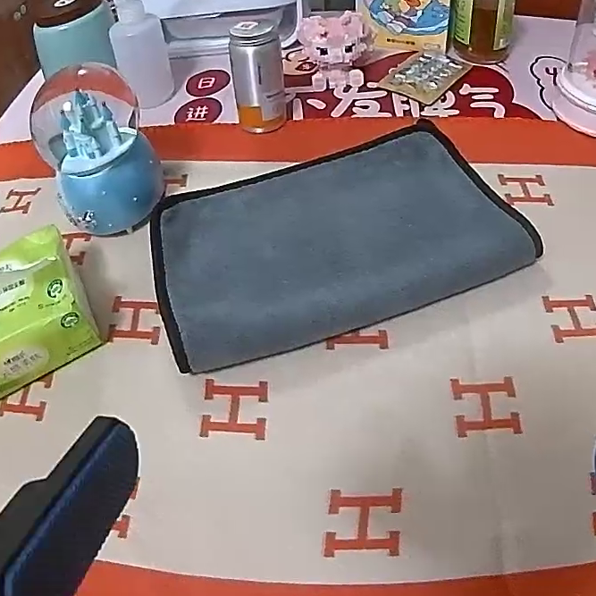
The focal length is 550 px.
In a list sorted by increasing x-coordinate, would an object exactly at the image centre come after or before the blue snow globe? Answer in JSON.
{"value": "after"}
With only a small cloth at hand, which would be harder to cover completely, the blue snow globe or the grey towel @ [297, 256]? Answer in JSON.
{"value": "the grey towel"}
If a robot planned a grasp for the grey towel @ [297, 256] assuming it was the size of the blue snow globe, would it overestimate or underestimate the object's width? Answer in JSON.
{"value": "underestimate"}
The blue snow globe lands on which side, left or right, if the image is flipped side-to-side? Answer in JSON.
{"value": "right"}
